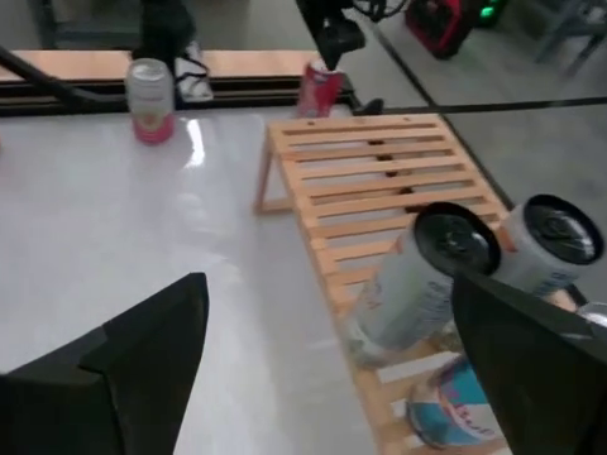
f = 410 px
For pixel (104, 298) and the cans located at (409, 288), how much farther from the camera is the first?

25.1 cm.

Find the depth of pixel (211, 123).

72.5 cm.

How far is the shelf located at (374, 177) away from the cans located at (409, 288)?

26.8 cm.

How far back is pixel (18, 120) relative to the shelf located at (374, 177), as seen by the camera?

13.9 cm.

